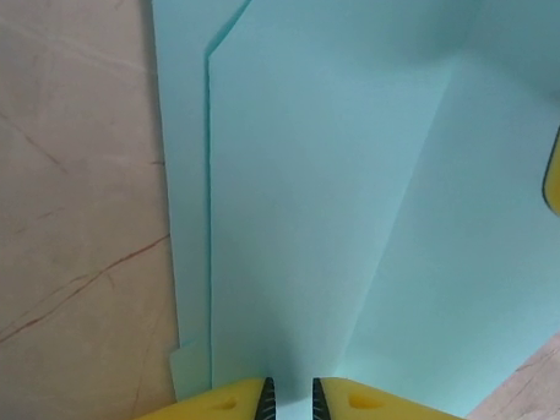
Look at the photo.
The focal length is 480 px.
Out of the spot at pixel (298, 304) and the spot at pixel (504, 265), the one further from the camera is the spot at pixel (504, 265).
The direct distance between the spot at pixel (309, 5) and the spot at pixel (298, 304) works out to 51 mm.
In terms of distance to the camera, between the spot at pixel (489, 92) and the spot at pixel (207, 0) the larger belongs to the spot at pixel (489, 92).
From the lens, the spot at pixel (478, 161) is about 109 mm away.
